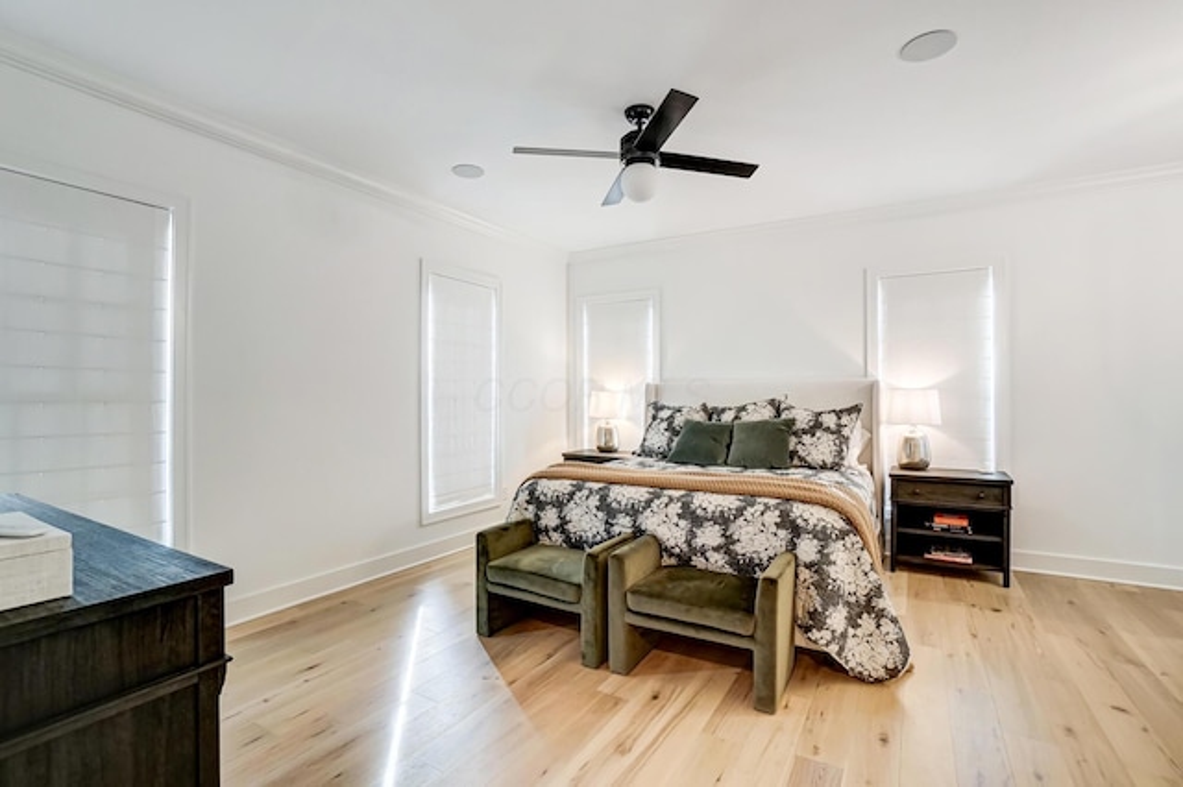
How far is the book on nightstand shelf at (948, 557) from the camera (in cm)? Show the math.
Edge pixels: (923, 554), (973, 559)
True span ≈ 33.3 cm
Span in pixels = √((973 - 923)² + (559 - 554)²) = 50 px
Focal length ≈ 570 px
Depth = focal length · true span / span in pixels = 570 · 33.3 / 50 = 379.6 cm
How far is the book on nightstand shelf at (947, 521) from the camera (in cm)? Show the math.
Edge pixels: (927, 523), (972, 527)
True span ≈ 29.8 cm
Span in pixels = √((972 - 927)² + (527 - 523)²) = 45 px
Depth = focal length · true span / span in pixels = 570 · 29.8 / 45 = 377.5 cm
